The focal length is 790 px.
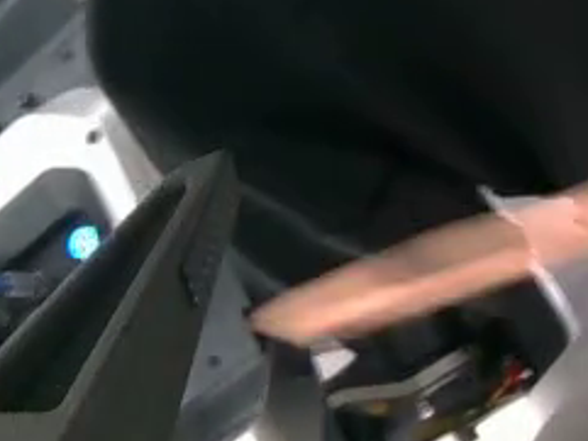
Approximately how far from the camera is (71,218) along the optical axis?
1.494ft

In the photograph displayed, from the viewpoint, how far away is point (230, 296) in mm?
396

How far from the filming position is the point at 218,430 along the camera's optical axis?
0.39m

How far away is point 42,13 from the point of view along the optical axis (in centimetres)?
47.0

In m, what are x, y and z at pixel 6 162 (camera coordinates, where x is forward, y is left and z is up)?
(0.453, 0.146, 0.031)

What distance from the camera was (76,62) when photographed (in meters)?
0.47

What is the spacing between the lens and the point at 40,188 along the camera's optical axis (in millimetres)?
446

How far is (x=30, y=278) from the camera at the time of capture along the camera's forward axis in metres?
0.45

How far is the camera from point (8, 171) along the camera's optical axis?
45.0 cm

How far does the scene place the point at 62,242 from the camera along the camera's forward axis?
458 mm
